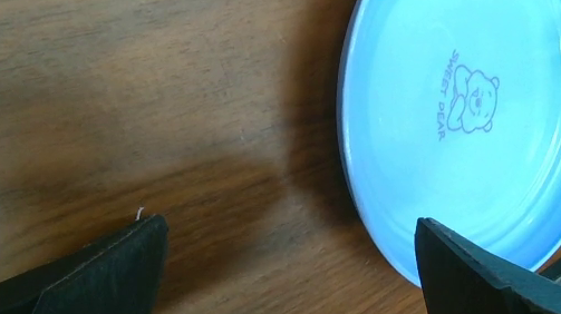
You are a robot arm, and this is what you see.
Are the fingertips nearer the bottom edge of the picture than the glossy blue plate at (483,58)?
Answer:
Yes.
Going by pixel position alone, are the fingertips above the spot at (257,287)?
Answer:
Yes.
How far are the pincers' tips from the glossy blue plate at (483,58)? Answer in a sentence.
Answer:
Measured at the fingertips, my distance to the glossy blue plate is 5.7 in.
